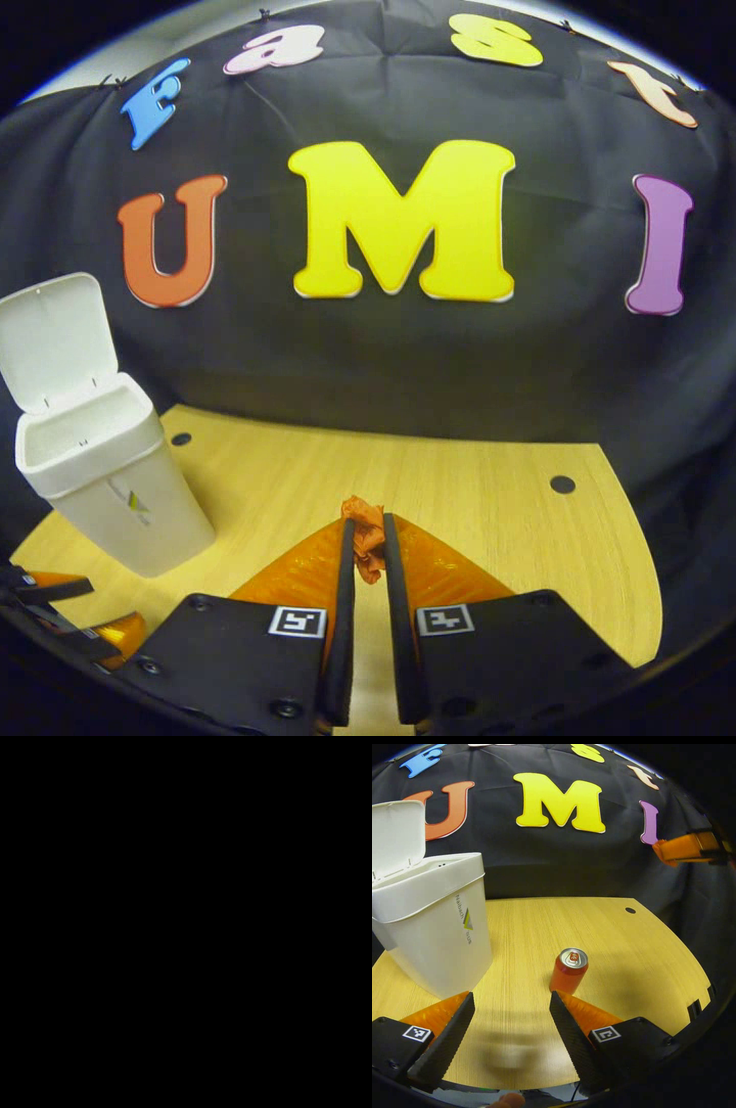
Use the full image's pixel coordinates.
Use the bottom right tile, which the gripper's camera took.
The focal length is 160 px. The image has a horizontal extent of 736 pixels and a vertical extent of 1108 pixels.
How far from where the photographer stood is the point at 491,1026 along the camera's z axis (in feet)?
0.75

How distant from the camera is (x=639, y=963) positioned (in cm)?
41.6

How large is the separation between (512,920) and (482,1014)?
35.2cm

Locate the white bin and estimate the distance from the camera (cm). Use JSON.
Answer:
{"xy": [429, 920], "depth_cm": 14.8}

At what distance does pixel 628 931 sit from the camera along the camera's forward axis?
21.36 inches

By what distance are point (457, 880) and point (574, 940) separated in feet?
1.22

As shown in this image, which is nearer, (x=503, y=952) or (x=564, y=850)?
(x=503, y=952)

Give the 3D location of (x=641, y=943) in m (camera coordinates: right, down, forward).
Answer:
(0.305, 0.063, 0.493)

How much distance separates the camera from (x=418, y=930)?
136mm

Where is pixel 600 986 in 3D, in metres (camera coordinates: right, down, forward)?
(0.117, 0.155, 0.343)

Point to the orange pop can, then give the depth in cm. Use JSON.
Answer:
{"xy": [569, 970], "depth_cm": 25.8}

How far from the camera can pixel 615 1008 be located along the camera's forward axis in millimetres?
294

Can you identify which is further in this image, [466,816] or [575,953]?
[466,816]

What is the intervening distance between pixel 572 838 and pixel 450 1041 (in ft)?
2.06

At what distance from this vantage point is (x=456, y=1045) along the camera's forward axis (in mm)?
66

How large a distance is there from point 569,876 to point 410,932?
0.57 m

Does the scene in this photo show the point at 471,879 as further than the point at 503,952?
No

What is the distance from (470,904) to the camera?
0.22 m

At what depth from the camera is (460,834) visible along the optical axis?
0.38 meters

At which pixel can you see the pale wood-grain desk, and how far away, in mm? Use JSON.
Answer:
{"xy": [639, 956], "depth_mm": 439}
